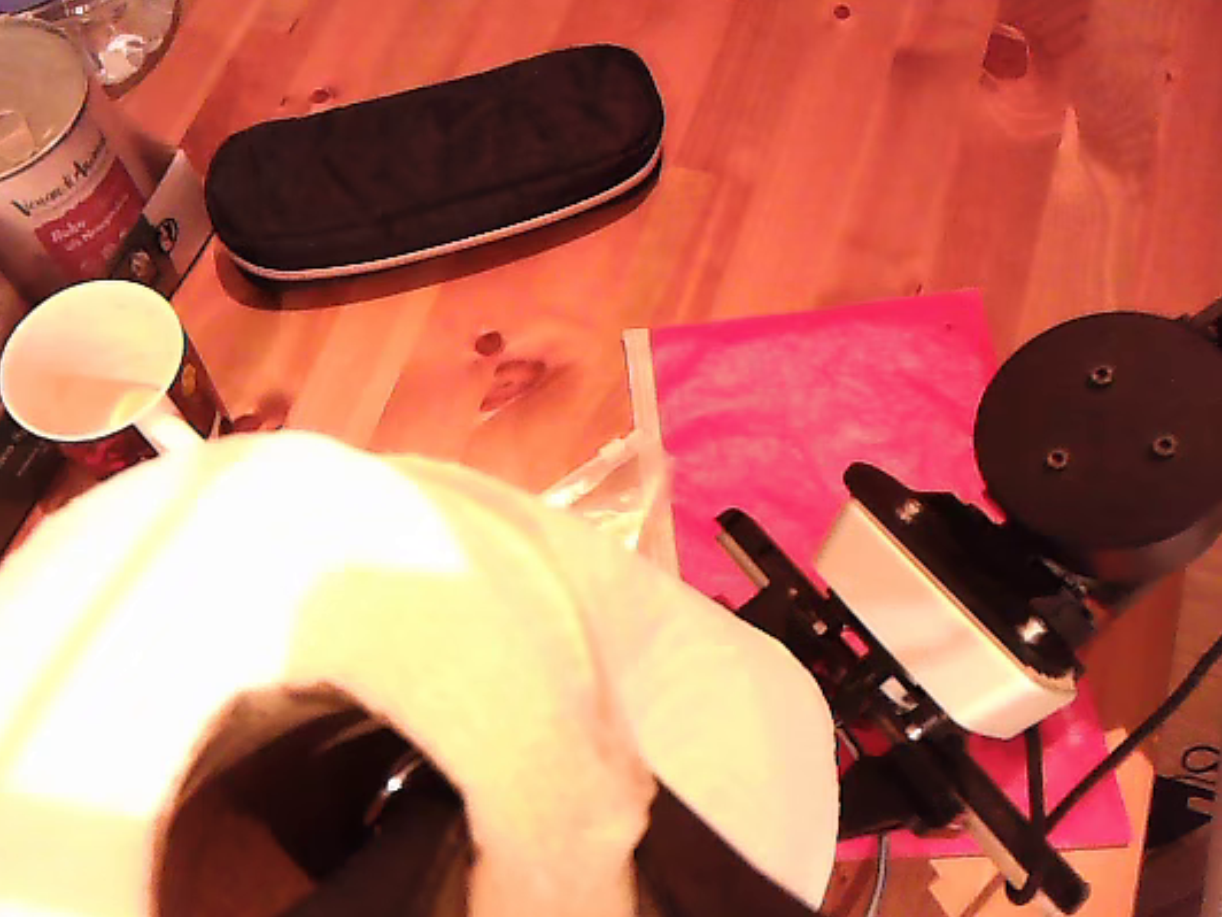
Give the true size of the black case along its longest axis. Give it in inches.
9.3 in end to end.
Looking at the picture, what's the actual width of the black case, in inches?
Close to 3.6 in.
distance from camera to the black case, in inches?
Estimated at 20.7 in.
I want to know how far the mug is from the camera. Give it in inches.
It's roughly 18.5 in from the lens.
